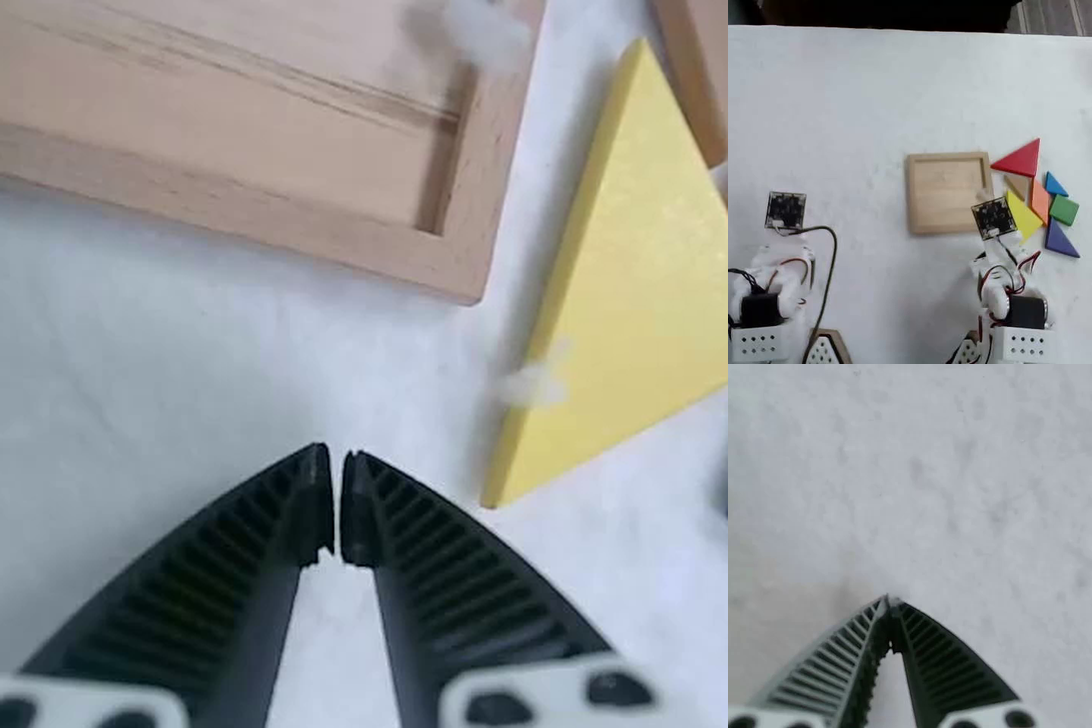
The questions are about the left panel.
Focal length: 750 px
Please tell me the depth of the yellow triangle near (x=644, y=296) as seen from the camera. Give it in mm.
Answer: 155mm, roughly.
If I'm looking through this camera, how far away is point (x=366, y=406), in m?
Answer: Approximately 0.149m.
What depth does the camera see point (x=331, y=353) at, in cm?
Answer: That's 14.8cm.
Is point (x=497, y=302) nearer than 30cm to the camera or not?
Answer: yes
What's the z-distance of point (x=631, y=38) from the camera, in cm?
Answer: Around 16.0cm.
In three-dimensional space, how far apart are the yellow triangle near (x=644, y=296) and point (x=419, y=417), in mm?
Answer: My estimate is 53mm.
